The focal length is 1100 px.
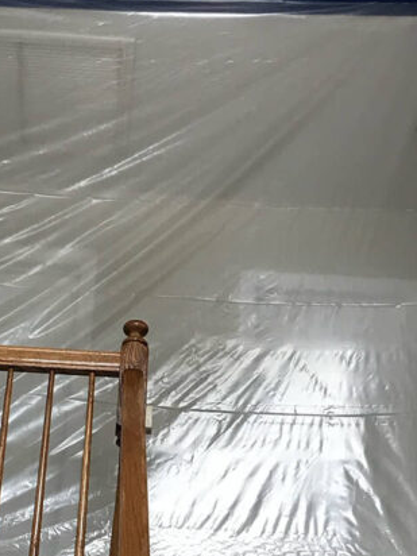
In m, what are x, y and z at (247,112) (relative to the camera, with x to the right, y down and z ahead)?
(0.14, -0.59, 3.99)

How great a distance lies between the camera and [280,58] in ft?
13.2

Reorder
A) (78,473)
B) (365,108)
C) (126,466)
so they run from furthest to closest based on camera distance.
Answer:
(365,108), (78,473), (126,466)

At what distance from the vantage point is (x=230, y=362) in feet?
13.0

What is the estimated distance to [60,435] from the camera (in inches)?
142

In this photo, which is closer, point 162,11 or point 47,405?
point 47,405

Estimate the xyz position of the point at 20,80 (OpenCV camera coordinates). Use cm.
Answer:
(-71, -74, 414)

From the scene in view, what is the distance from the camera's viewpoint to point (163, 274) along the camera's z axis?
4.03 metres

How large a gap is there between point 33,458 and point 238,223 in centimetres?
123

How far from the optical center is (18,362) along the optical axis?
118 inches

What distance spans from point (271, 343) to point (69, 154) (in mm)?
997

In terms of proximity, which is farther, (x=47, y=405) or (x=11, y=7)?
(x=11, y=7)

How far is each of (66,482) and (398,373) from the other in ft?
4.21

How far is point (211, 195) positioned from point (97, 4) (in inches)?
31.1

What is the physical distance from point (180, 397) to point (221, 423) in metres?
0.18

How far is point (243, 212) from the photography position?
4.23 metres

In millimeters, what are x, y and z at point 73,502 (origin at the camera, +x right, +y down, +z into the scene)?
(-440, 734, 3547)

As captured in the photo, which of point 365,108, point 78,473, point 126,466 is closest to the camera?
point 126,466

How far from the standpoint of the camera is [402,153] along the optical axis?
14.4ft

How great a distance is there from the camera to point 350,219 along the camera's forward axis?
427cm

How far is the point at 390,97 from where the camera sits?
4243 mm

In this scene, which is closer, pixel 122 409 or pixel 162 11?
pixel 122 409

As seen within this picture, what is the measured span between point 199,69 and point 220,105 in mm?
150
